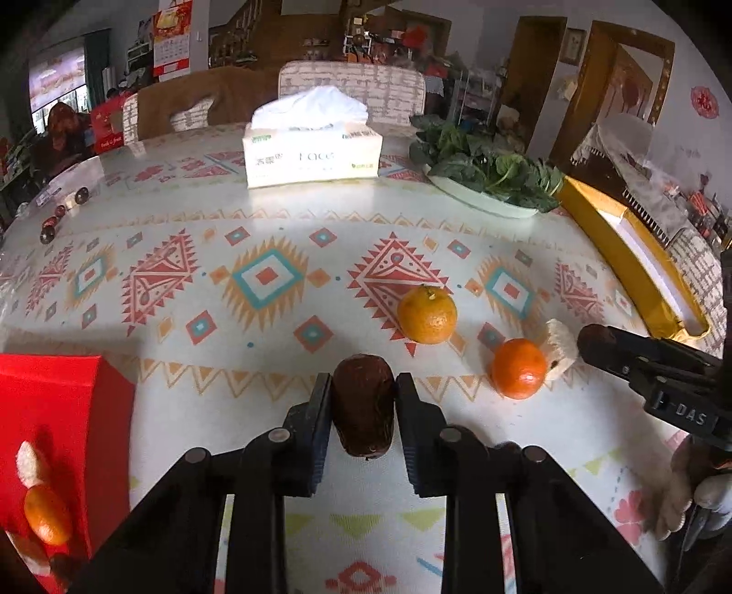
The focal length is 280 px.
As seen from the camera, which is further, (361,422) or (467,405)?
(467,405)

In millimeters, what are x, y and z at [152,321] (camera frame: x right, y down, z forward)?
(-142, 9, 148)

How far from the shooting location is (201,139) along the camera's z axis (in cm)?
37.1

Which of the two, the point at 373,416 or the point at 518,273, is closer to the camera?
the point at 373,416

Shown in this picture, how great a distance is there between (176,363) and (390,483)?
0.133 metres

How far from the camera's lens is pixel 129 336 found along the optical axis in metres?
0.138

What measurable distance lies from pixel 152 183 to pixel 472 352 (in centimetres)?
41.0

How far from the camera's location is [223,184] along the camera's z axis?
26.1cm

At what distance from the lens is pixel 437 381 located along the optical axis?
0.150 m

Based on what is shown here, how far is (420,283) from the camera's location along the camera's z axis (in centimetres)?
19.6

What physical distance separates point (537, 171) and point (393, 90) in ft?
1.869

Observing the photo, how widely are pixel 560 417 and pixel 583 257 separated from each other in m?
0.234

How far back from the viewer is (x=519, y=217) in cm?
27.9

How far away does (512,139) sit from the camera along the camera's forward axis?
2.513 meters

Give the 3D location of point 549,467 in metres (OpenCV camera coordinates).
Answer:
(0.052, 0.044, 0.057)

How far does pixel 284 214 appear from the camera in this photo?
9.10 inches

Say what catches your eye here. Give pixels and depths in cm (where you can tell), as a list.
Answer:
- dark red date (363, 404): 10.4 cm
- red box (60, 433)
- patterned tabletop (274, 238): 20.9 cm
